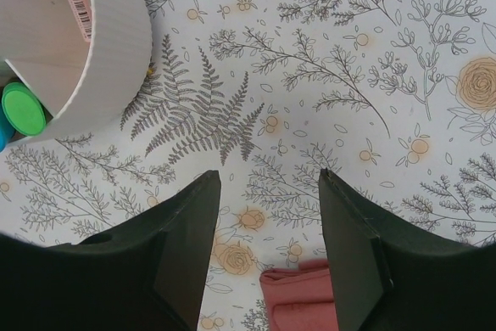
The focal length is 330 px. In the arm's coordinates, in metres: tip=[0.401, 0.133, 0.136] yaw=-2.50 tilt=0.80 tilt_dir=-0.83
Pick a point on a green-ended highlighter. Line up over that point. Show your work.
Green-ended highlighter: pixel (23, 109)
Where the gripper would land: (285, 146)
Error right in the picture ≈ -0.126 m
Error up in the picture ≈ 0.029 m
Picture right, in the arm's axes = (cos(yaw), sin(yaw)) = (cos(-2.50), sin(-2.50)) = (-0.801, -0.598)
Picture up, in the arm's axes = (-sin(yaw), cos(yaw)) = (0.598, -0.801)
Move = error right × picture right + error up × picture up = -0.126 × (-0.801, -0.598) + 0.029 × (0.598, -0.801) = (0.118, 0.052) m
Target = tip + move = (0.401, 0.133) + (0.118, 0.052) = (0.519, 0.185) m
Distance to move = √(0.118² + 0.052²) = 0.129 m
Already lined up (within 0.02 m)? 0.129 ≥ 0.02, so no
